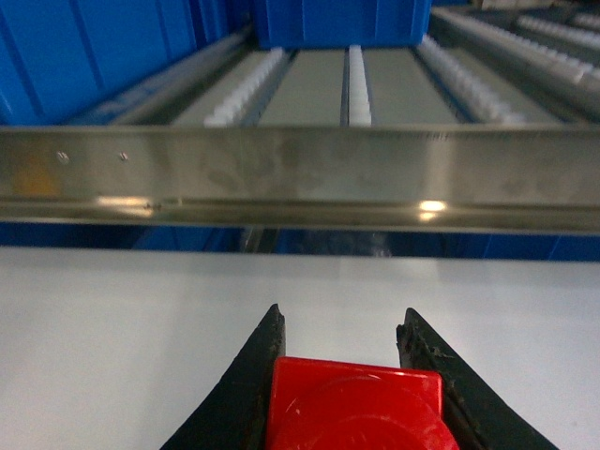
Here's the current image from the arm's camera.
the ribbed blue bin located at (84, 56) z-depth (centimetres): 40.3
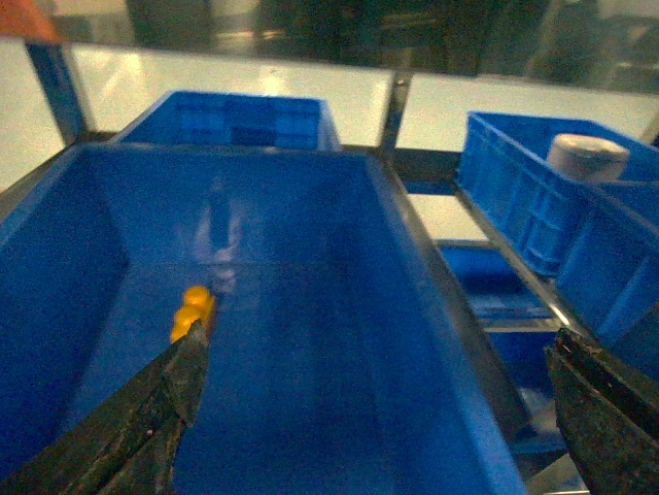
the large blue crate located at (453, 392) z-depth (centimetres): 25.9
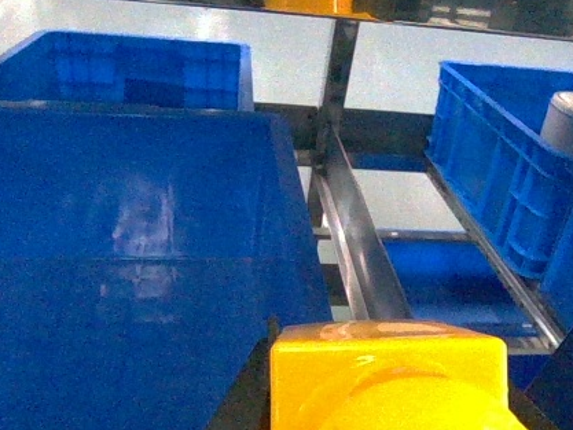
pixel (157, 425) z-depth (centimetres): 44.4
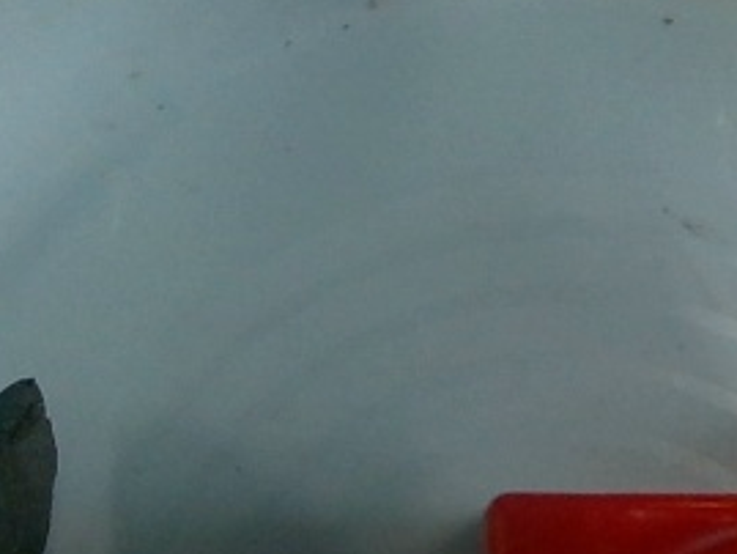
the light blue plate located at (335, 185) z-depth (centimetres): 11.5
